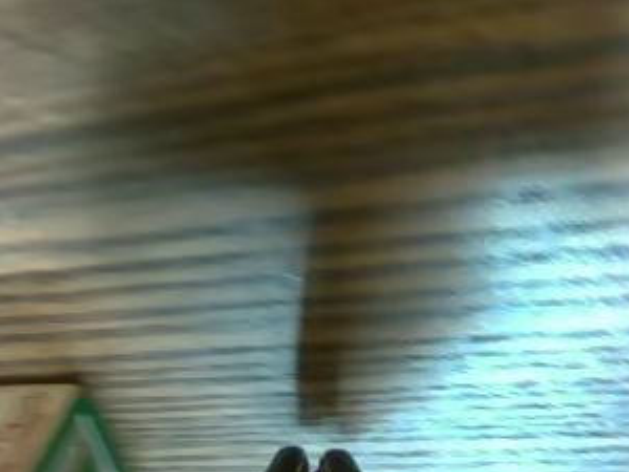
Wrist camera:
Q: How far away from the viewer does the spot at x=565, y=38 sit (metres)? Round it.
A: 0.07
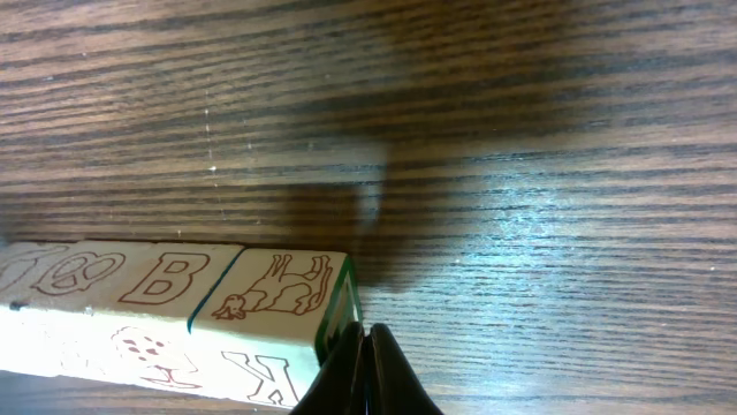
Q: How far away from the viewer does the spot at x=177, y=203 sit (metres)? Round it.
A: 0.10
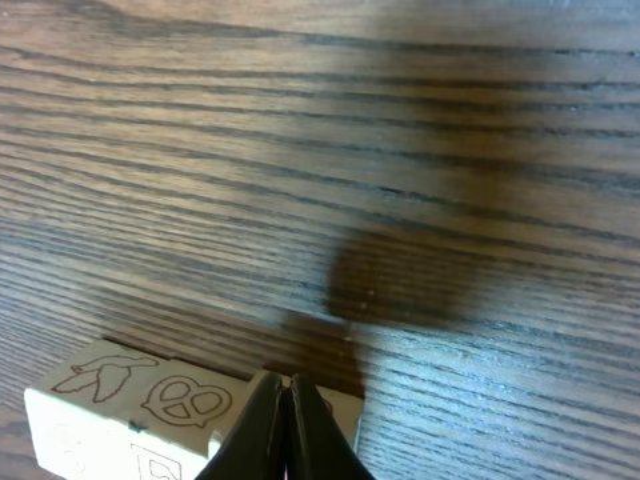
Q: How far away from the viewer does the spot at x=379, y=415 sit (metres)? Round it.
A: 0.12
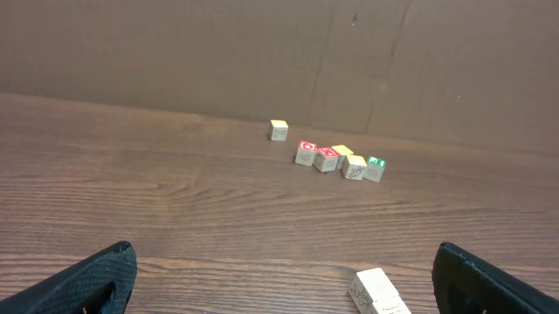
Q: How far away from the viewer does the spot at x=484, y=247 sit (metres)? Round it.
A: 0.38
